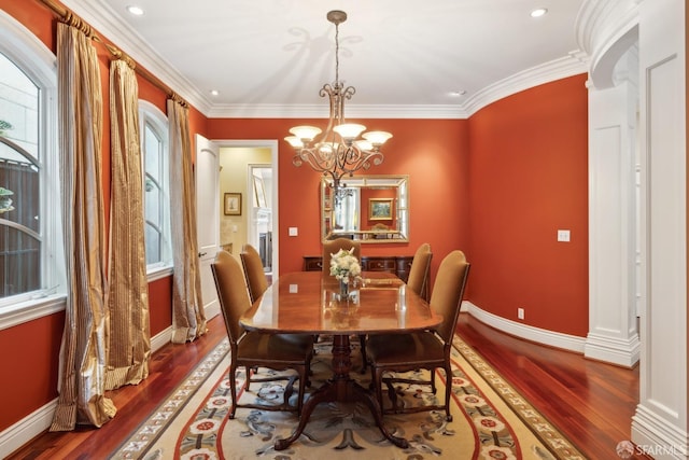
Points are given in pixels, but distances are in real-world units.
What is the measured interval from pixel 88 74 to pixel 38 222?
0.98m

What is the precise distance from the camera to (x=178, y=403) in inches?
99.4

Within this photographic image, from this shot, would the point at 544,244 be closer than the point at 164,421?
No

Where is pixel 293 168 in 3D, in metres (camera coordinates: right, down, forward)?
(-0.69, -0.83, 5.01)

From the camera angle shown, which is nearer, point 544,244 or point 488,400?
point 488,400

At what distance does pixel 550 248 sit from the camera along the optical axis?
12.3ft

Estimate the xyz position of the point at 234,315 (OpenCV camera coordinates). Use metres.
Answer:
(-0.69, 0.53, 2.31)

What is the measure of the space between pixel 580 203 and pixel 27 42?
431cm

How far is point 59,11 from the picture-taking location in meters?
2.23

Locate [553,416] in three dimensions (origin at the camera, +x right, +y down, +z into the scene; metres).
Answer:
(1.32, 1.17, 2.34)

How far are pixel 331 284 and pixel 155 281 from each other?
1775 millimetres

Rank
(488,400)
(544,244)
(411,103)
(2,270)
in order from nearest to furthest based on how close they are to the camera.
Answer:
1. (2,270)
2. (488,400)
3. (544,244)
4. (411,103)

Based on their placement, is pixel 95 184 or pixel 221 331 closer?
pixel 95 184

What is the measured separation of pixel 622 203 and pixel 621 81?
3.41ft

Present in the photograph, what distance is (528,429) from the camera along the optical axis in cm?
219

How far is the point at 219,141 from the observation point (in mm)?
4980

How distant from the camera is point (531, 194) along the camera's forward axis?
3932 millimetres

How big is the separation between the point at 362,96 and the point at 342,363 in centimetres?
334

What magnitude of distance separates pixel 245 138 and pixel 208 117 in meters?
0.57

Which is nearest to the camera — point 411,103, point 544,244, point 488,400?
point 488,400

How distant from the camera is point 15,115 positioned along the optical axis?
2170 millimetres

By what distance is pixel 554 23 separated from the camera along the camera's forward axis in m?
2.92

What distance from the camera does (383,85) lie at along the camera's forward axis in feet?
13.8
